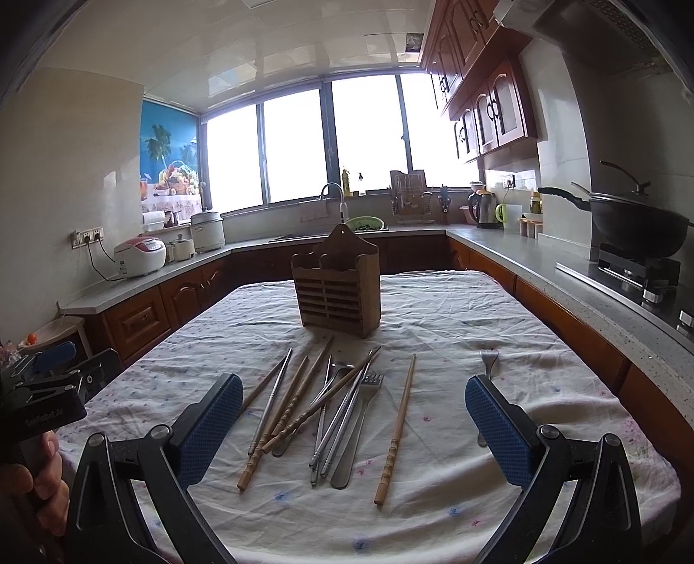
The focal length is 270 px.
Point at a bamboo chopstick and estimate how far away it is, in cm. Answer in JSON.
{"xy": [381, 492], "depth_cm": 17.1}
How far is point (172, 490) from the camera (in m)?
0.039
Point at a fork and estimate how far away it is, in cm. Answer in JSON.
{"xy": [372, 382], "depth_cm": 31.4}
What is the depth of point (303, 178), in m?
2.221
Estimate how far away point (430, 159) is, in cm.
201.7
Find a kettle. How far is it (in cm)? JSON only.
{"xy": [480, 202], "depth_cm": 146.0}
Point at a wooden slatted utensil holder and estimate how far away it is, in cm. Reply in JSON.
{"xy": [336, 279], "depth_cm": 43.6}
